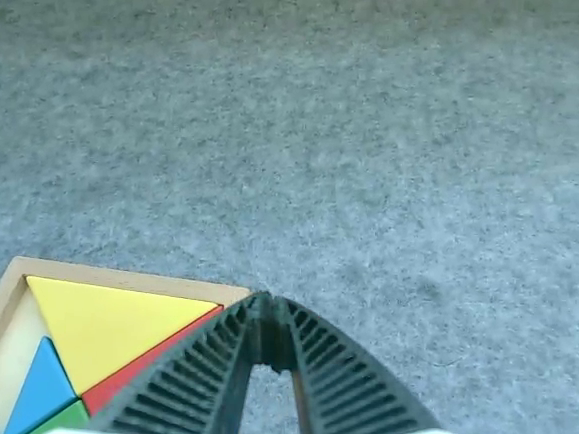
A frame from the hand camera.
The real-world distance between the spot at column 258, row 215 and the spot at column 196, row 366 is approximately 15.1 cm.
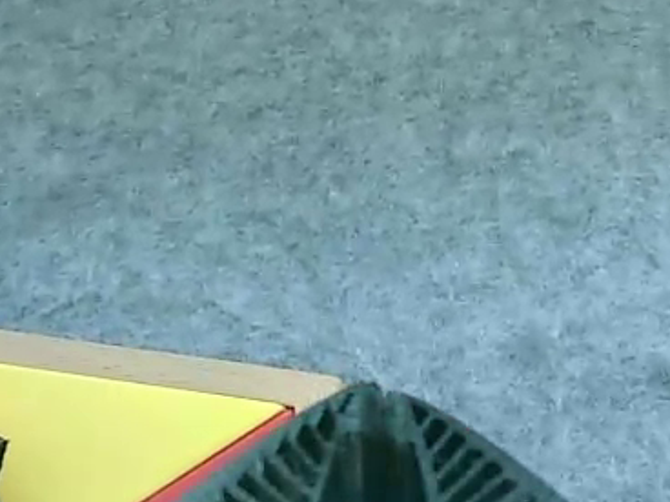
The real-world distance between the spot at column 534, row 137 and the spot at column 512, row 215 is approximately 3.2 cm.
